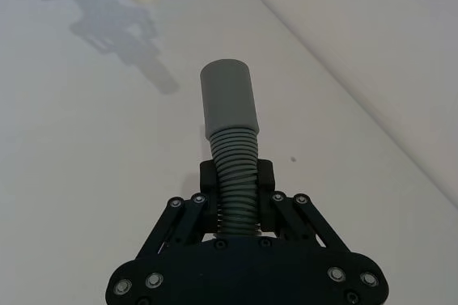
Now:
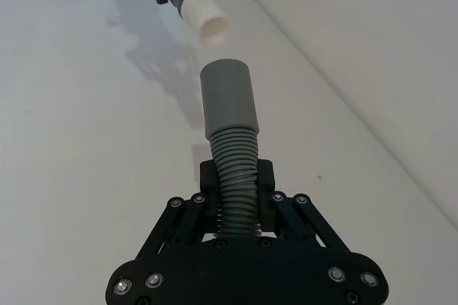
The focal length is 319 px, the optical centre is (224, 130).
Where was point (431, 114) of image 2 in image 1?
[413, 72]
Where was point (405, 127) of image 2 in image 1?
[385, 89]
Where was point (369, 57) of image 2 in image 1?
[341, 9]
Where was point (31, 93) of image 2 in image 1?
out of view
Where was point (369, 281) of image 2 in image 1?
on the gripper
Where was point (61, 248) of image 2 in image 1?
out of view
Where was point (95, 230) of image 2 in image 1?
out of view
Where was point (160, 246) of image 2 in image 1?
on the gripper
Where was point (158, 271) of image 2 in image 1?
on the gripper
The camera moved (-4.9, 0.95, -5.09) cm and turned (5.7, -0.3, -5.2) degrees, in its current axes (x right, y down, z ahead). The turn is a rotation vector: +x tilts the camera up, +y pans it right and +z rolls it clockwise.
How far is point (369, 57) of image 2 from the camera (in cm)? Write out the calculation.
In image 1: (341, 9)
Lens distortion: small
Corrected for the turn = (341, 9) rotated by (-5.7, 0.3, 5.2) degrees = (348, 55)
Shift in x = 348 − 369 = -21 px
Pixels from centre = 348 − 224 = 124 px
Depth = (focal length × move right − pixels from centre × move ahead) / shift = (319 × (-4.9) − 124 × (-5.09)) / (-21) = (-1563.1 − (-631.16)) / (-21) = -931.94 / (-21) = 44.4 cm
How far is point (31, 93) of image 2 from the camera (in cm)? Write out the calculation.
In image 1: out of view, so can't triangulate
Estimated depth ≈ 31.6 cm
